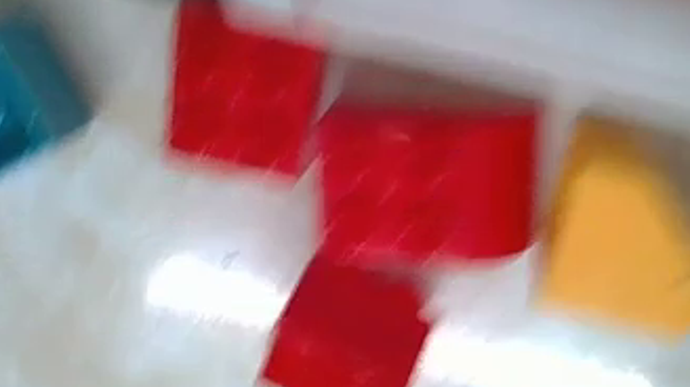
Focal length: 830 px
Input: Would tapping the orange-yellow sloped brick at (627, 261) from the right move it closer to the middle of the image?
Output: yes
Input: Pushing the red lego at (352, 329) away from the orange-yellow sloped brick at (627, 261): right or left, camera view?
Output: left
